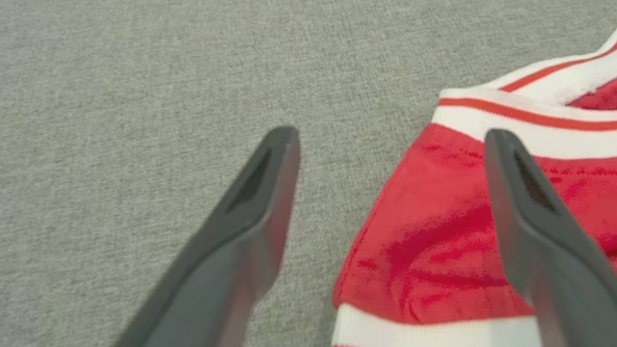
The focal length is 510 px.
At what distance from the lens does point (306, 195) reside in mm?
169

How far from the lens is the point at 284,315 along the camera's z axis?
0.149m

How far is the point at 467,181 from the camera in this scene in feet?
0.471

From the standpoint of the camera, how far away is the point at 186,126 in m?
0.194

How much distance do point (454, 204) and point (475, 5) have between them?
12.0 cm

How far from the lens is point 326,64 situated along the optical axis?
0.204 metres

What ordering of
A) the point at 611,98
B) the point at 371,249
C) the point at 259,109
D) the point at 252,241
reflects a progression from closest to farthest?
the point at 252,241
the point at 371,249
the point at 611,98
the point at 259,109

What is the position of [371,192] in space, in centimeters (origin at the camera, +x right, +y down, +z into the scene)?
(2.1, 0.6, 16.6)

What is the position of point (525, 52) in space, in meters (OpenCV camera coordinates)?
(0.088, -0.049, 0.193)

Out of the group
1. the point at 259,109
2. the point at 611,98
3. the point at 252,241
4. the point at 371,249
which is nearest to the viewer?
the point at 252,241

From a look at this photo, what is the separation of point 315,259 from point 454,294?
4.3cm

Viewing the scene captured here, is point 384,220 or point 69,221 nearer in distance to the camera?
point 384,220

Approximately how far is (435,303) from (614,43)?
0.448ft

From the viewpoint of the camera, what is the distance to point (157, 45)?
0.740 ft

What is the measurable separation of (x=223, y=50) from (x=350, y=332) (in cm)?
13.4

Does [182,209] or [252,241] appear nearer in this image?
[252,241]

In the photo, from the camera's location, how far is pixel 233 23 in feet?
0.749

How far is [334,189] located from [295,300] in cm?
3.8

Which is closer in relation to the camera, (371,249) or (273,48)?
(371,249)

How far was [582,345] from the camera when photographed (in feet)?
0.207

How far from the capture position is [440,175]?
148mm

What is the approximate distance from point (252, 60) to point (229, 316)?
14.8 centimetres

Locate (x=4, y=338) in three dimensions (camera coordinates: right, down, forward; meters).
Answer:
(-0.085, 0.046, 0.158)
